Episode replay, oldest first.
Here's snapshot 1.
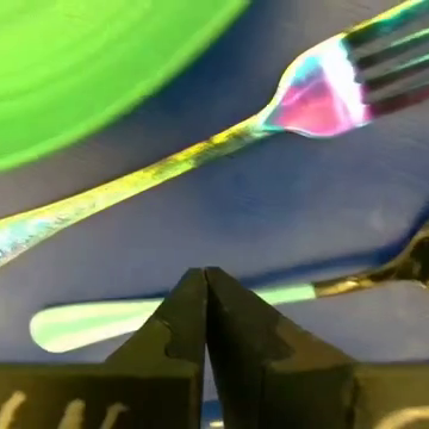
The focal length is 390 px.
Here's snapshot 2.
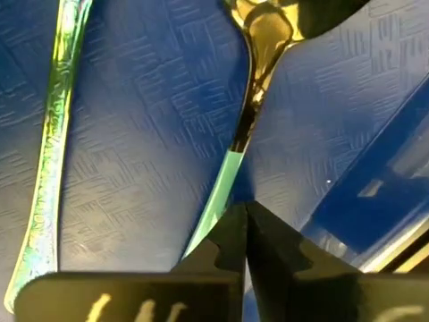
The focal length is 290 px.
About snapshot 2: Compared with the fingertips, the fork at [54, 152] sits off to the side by 0.06m left.
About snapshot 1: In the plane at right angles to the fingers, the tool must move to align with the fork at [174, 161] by 0.01m left and 0.03m up.
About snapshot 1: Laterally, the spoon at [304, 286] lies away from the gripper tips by 0.04m right.
